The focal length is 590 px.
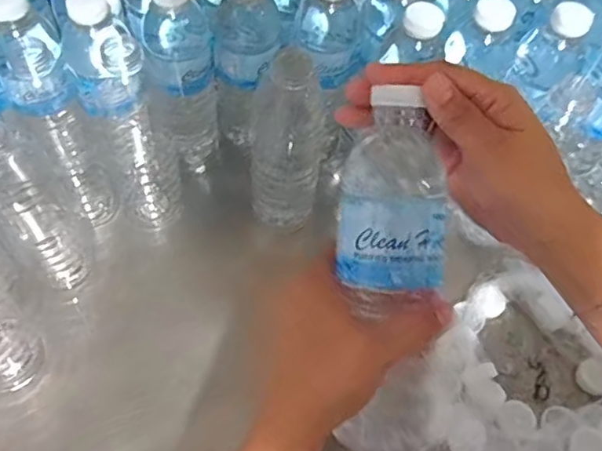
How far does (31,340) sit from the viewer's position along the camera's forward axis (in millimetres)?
521

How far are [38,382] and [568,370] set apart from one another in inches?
18.53

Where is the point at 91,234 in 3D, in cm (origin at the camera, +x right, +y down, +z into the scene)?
(-21.1, 0.9, 58.8)

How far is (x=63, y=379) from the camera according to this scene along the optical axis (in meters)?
0.531

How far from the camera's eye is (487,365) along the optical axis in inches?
20.47

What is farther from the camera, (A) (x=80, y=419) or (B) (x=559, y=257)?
(A) (x=80, y=419)

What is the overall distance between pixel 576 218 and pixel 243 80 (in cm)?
32.2

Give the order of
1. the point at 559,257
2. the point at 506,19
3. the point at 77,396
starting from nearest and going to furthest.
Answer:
the point at 559,257 → the point at 506,19 → the point at 77,396

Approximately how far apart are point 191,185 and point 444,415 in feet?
1.071

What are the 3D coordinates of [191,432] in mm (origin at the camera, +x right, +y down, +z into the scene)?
(-91, 172, 495)

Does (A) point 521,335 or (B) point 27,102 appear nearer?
(B) point 27,102

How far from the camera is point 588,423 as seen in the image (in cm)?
51.5

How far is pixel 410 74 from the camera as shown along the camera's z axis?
1.054ft

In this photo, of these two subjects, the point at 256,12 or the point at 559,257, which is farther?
the point at 256,12

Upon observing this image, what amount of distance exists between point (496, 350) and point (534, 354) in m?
0.037

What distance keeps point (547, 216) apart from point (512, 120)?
0.182 ft

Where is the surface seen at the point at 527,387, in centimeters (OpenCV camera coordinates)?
(19.9, 14.3, 53.3)

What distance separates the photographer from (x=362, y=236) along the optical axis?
0.328 metres

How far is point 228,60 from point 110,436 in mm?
344

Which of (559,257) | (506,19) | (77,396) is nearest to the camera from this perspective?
(559,257)

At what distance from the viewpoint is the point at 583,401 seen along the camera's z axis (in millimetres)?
531

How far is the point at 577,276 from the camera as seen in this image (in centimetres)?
33.6

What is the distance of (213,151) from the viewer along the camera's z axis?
2.104 feet
